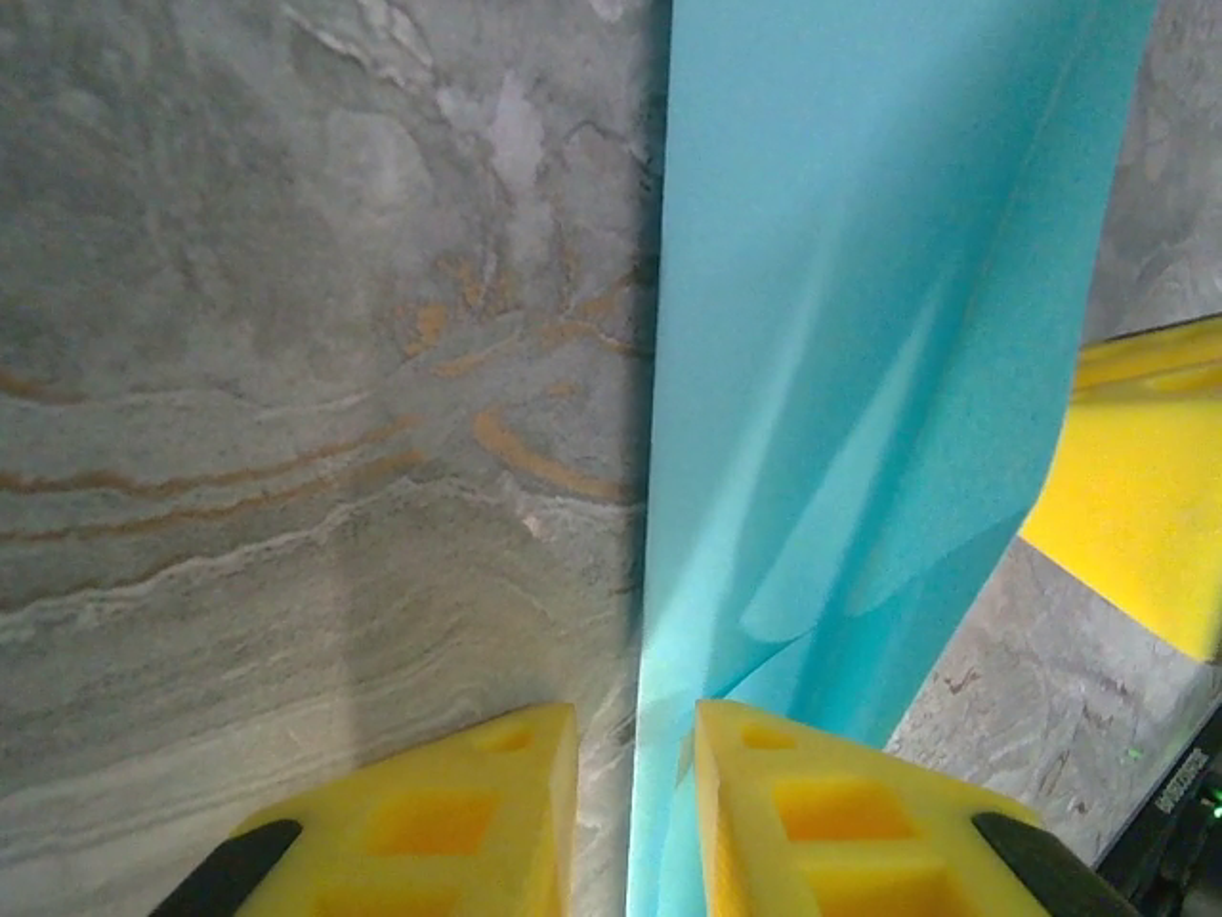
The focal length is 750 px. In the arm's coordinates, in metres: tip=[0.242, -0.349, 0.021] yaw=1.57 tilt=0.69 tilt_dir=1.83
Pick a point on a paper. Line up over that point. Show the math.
Paper: pixel (860, 287)
Where the gripper would land: (603, 719)
Gap right in the image ≈ 0.042 m
Gap up in the image ≈ 0.053 m
Image right, in the arm's axes = (cos(yaw), sin(yaw)) = (cos(1.57), sin(1.57)) = (0.001, 1.000)
Image up, in the arm's axes = (-sin(yaw), cos(yaw)) = (-1.000, 0.001)
Move = gap right × image right + gap up × image up = 0.042 × (0.001, 1.000) + 0.053 × (-1.000, 0.001) = (-0.053, 0.042) m
Goal = tip + move = (0.242, -0.349) + (-0.053, 0.042) = (0.189, -0.307) m
Length of the move = √((-0.053)² + 0.042²) = 0.068 m
Already lined up (within 0.02 m)? 0.068 ≥ 0.02, so no
